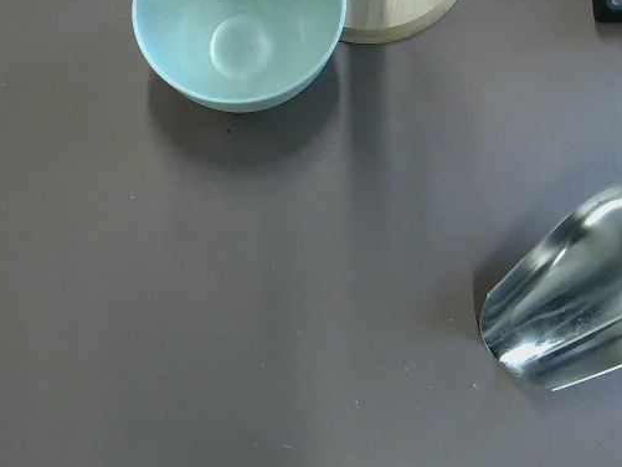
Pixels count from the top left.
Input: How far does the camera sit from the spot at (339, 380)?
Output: That's 37.0 centimeters.
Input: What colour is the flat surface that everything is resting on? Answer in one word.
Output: Grey
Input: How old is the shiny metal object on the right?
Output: The photo doesn't show how old it is, so I can't tell.
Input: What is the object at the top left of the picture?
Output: A bowl
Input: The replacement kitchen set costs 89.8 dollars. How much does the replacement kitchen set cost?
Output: 89.8 dollars
